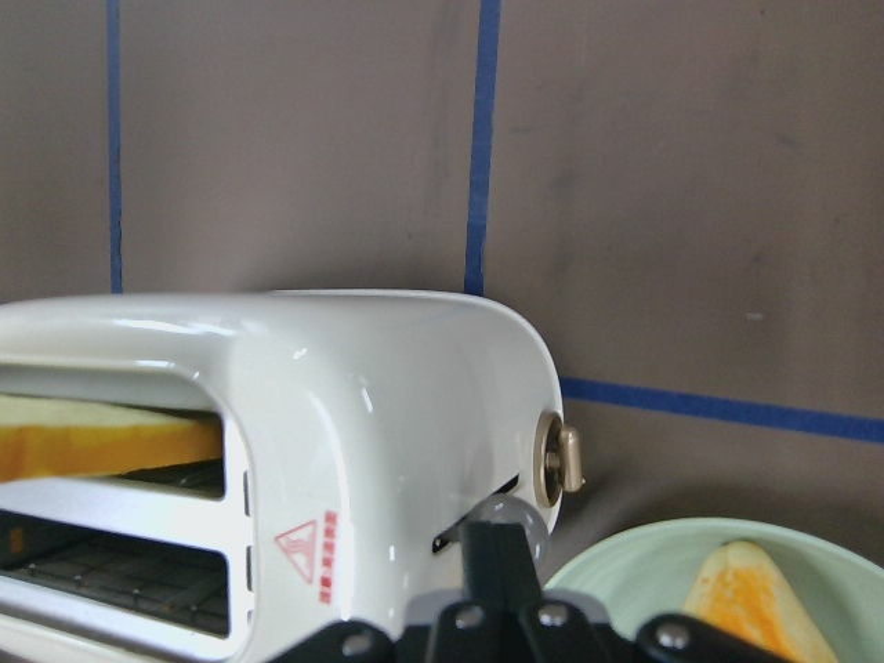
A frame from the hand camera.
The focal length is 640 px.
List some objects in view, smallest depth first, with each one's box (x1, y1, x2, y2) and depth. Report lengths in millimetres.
1. bread slice: [0, 395, 222, 481]; 155 mm
2. white toaster: [0, 291, 579, 662]; 163 mm
3. bread slice: [684, 541, 837, 663]; 255 mm
4. light green plate: [547, 518, 884, 663]; 294 mm

